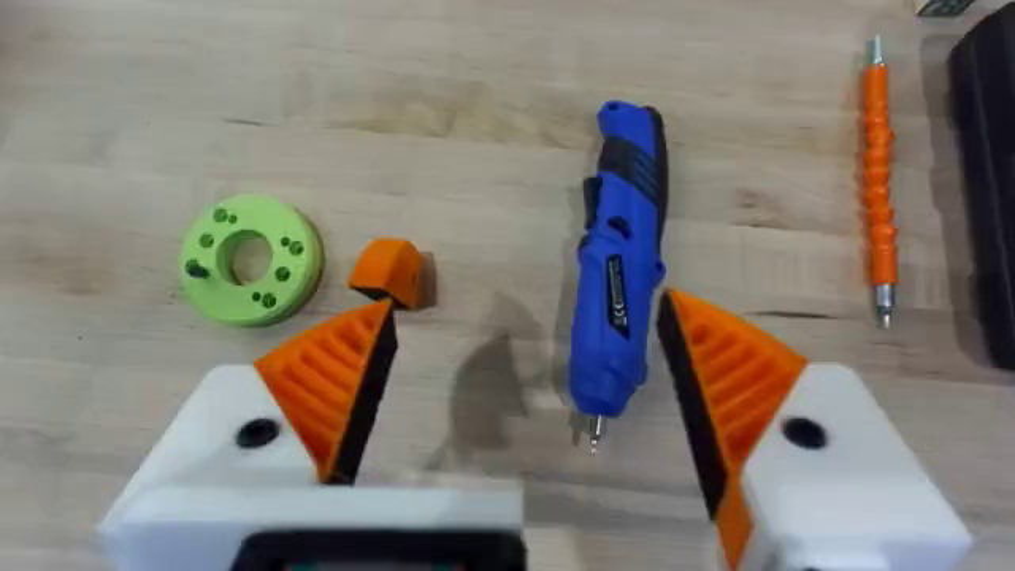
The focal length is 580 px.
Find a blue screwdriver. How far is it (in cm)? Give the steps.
Position in the image: (622, 267)
Endpoints: (608, 417), (633, 105)
Apparent span = sqrt((633 - 608)**2 + (417 - 105)**2) = 313 px
Actual span ~ 20.1 cm
Depth = focal length * actual span / apparent span = 580 * 20.1 / 313 = 37.2 cm
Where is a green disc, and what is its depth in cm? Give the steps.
Position in the image: (251, 303)
Endpoints: (200, 311), (299, 212)
Apparent span = sqrt((299 - 200)**2 + (311 - 212)**2) = 140 px
Actual span ~ 9.0 cm
Depth = focal length * actual span / apparent span = 580 * 9.0 / 140 = 37.3 cm
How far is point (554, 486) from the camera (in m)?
0.370
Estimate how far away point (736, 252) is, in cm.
39.8
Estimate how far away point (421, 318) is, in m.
0.393
